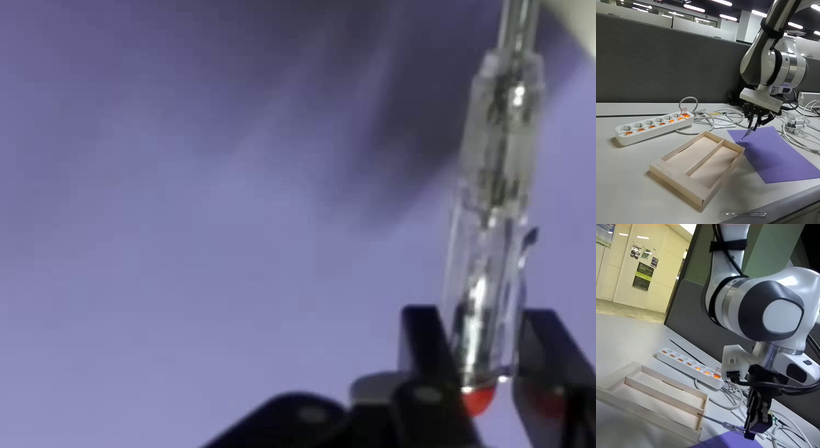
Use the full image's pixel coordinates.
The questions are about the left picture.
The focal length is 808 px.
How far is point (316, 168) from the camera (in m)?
0.22
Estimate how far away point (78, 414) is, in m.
0.25
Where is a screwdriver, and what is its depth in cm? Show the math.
Pixel: (504, 135)
Edge pixels: (463, 136), (537, 146)
Apparent size = sqrt((537 - 463)**2 + (146 - 136)**2) = 75 px
Actual size ~ 1.4 cm
Distance from the camera = focal length * actual size / apparent size = 808 * 1.4 / 75 = 15.1 cm
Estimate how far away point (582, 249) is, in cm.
23.8
